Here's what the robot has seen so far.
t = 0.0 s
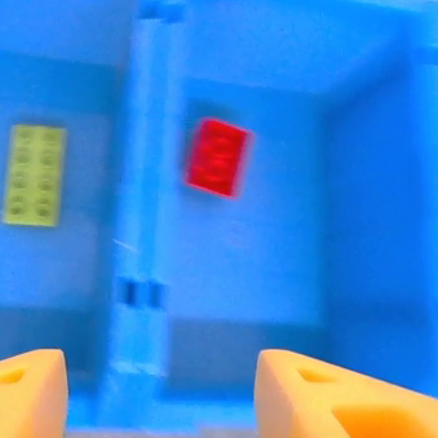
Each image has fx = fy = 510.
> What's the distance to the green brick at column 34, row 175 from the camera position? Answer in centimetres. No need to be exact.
32 centimeters
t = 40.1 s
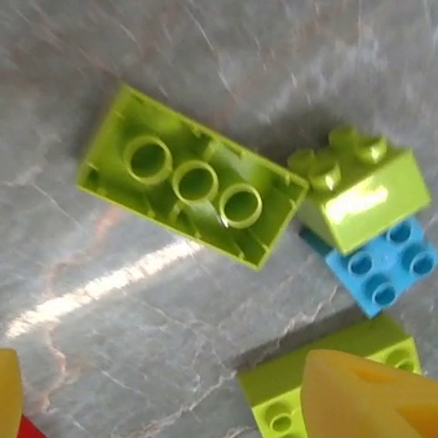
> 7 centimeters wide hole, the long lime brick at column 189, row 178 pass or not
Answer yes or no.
yes
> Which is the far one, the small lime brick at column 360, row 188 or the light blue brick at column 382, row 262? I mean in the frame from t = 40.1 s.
the light blue brick
